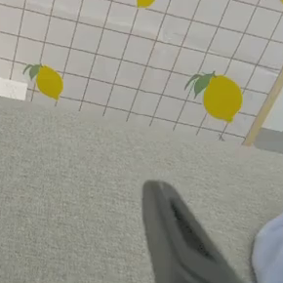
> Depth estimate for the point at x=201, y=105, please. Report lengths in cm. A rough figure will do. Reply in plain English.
The point at x=201, y=105 sits 98cm from the camera.
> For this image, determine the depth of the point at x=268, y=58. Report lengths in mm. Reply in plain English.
Along the camera's viewing axis, the point at x=268, y=58 is 951mm out.
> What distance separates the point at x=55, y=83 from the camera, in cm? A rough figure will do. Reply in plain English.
In camera coordinates, the point at x=55, y=83 has a depth of 91cm.
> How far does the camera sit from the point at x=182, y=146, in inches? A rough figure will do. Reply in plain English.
The point at x=182, y=146 lies at roughly 16in from the camera.
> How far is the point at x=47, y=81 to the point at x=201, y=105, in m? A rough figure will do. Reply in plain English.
The segment joining the point at x=47, y=81 and the point at x=201, y=105 has a length of 0.31m.
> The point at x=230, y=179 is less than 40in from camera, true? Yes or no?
Yes
